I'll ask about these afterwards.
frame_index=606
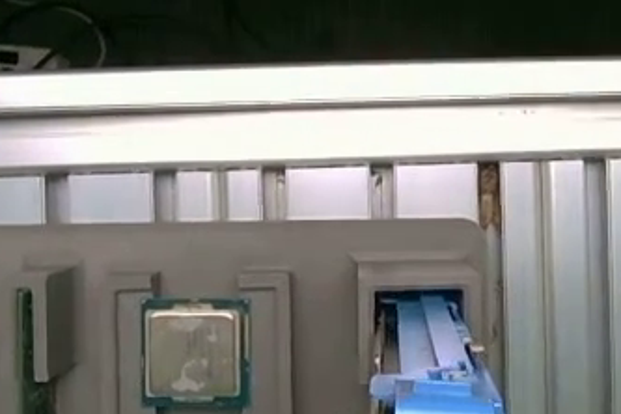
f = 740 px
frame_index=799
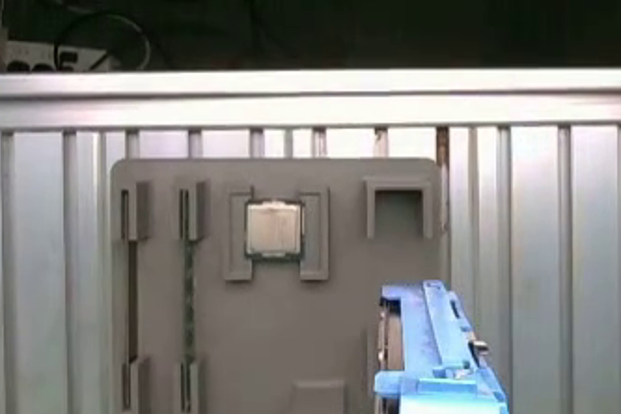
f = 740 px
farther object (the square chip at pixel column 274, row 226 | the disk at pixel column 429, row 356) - The square chip
